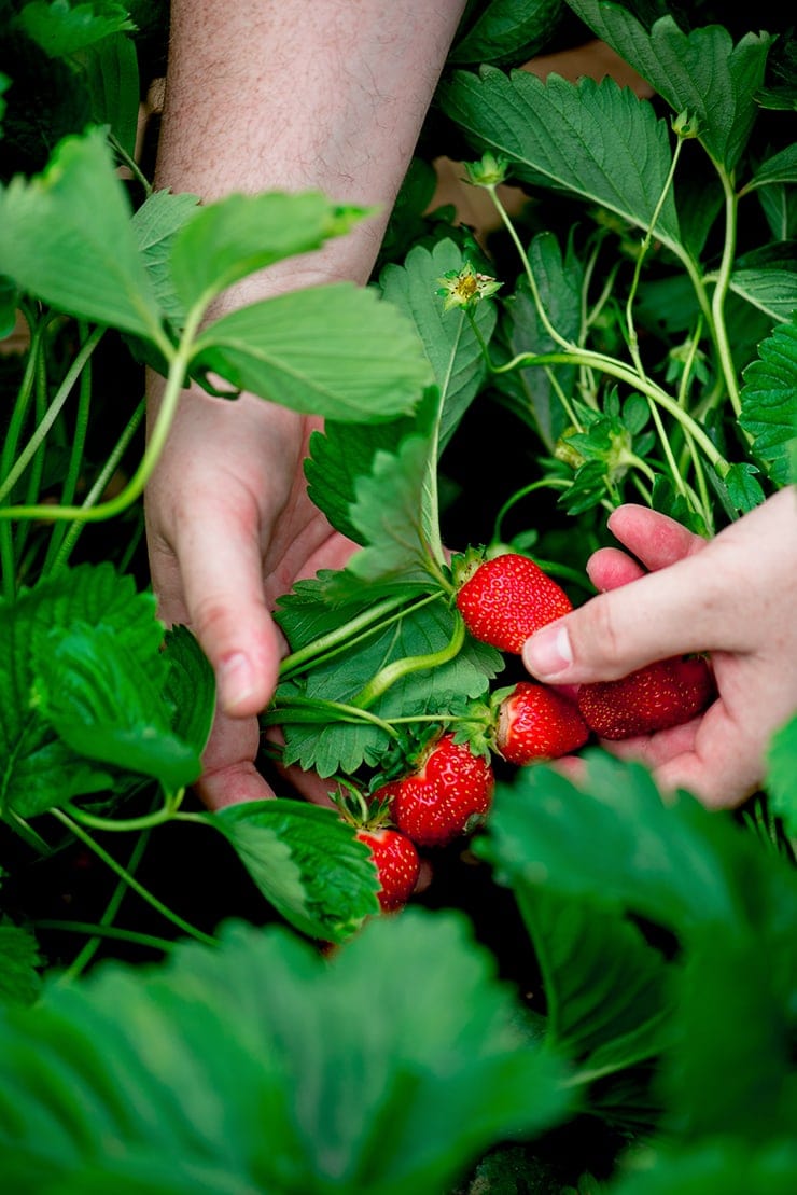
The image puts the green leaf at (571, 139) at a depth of 0.469 metres.
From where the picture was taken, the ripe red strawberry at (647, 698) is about 0.425 metres away.
